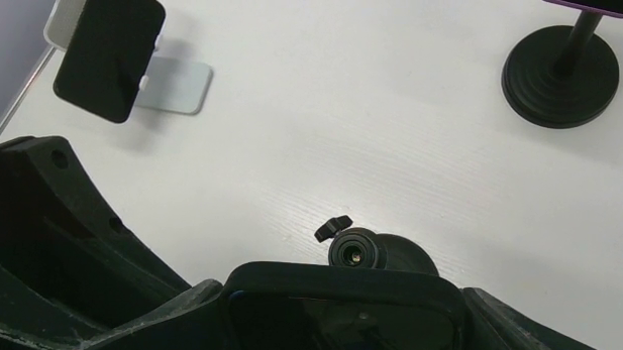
Prompt: Quick check: is the clamp stand located at column 559, row 73 narrow enough for fingers that open to 5.3 cm? (yes/no)
Response: No

Prompt: Tell me which way the clamp stand located at column 559, row 73 should move sideways to be centred in the frame.
Response: Left

Prompt: Horizontal direction for moving the dark phone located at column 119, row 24 to the clamp stand located at column 559, row 73? (left/right)
Response: Right

